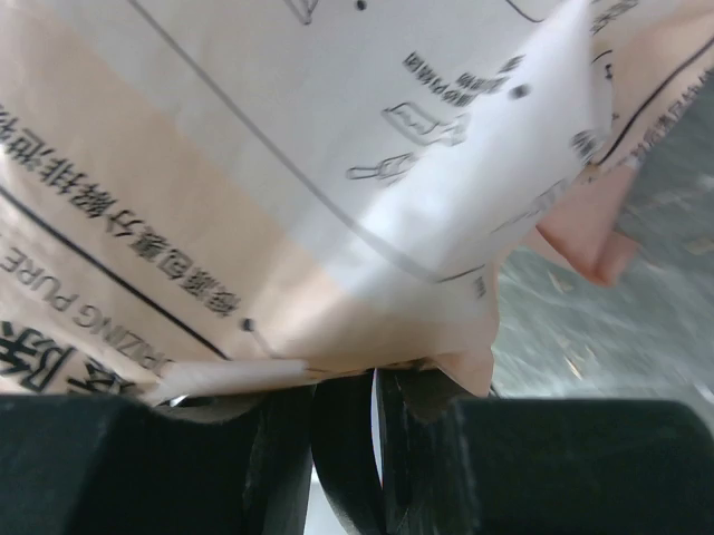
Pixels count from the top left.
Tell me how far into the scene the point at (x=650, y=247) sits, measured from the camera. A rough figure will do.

16 centimeters from the camera.

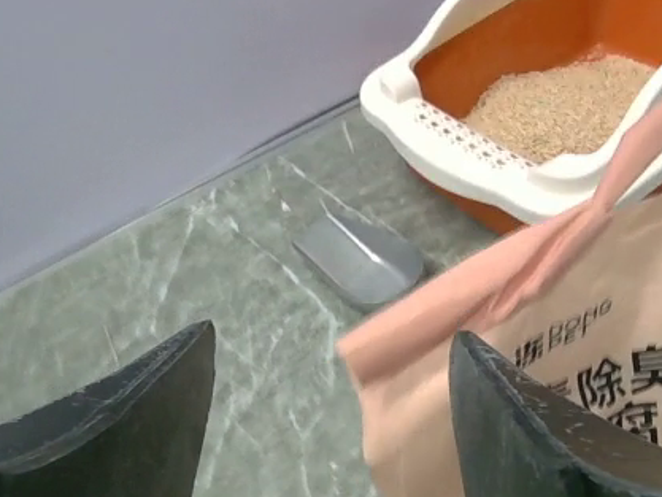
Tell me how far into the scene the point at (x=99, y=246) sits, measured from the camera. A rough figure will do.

72 centimeters from the camera.

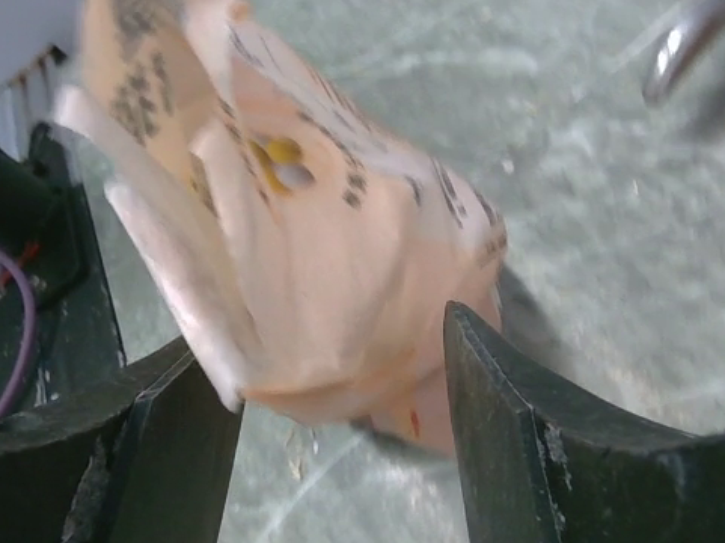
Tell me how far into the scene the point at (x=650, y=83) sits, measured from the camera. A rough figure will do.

25 centimeters from the camera.

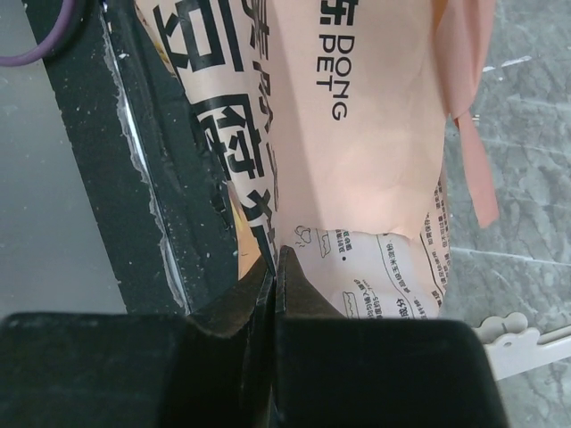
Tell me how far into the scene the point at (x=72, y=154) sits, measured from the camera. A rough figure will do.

27 centimeters from the camera.

